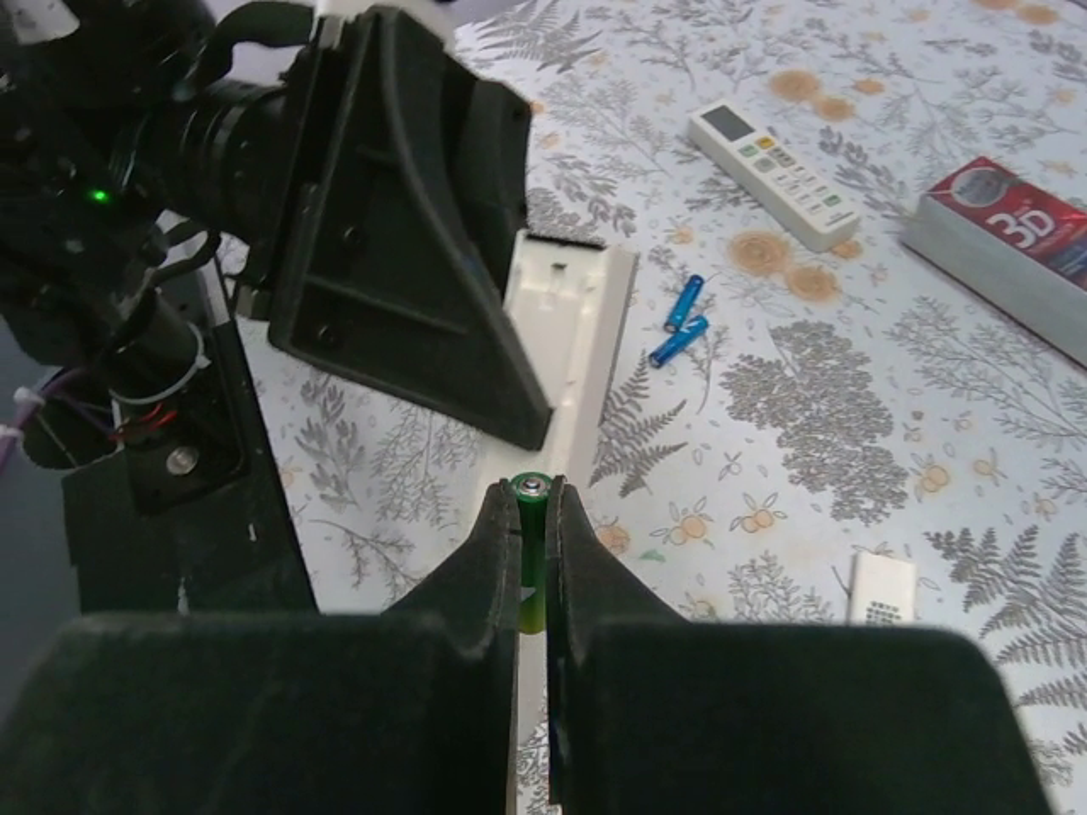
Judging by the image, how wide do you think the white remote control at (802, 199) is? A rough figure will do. 0.04 m
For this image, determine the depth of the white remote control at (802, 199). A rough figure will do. 0.43 m
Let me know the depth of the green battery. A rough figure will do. 0.14 m
